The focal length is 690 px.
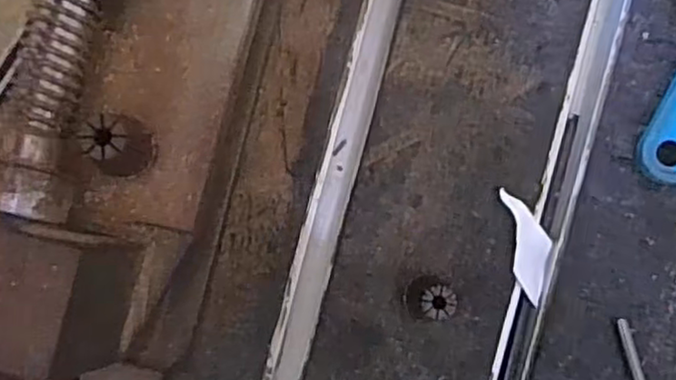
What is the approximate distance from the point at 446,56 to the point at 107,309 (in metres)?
0.182

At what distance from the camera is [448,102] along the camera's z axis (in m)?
0.315

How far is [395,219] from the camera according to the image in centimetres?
31.0

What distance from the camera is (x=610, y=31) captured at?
331mm

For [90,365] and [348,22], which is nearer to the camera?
[90,365]

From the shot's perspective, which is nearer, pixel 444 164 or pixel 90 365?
pixel 90 365

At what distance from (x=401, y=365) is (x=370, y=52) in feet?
0.479

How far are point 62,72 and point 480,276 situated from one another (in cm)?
19.0

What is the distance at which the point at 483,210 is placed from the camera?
31.1 centimetres

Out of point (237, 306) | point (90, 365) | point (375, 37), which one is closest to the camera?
point (90, 365)

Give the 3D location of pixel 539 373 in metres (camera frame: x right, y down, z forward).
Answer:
(0.091, 0.084, 0.309)

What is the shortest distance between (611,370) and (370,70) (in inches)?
6.95

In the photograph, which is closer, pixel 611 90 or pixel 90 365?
pixel 90 365

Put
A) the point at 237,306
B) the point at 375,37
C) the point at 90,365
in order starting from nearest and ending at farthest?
the point at 90,365 < the point at 237,306 < the point at 375,37

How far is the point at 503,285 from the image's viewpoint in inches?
12.17

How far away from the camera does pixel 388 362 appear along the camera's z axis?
0.304m

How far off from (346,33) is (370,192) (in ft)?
0.235

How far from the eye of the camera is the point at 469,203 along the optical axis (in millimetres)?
311

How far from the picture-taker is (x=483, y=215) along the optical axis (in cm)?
31.1

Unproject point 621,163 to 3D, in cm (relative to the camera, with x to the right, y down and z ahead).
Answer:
(12.7, -1.1, 31.5)

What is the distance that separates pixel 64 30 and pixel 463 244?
183 millimetres

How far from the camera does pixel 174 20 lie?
24.7 centimetres

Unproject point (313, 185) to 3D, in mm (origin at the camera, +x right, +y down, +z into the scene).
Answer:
(-11, -2, 314)
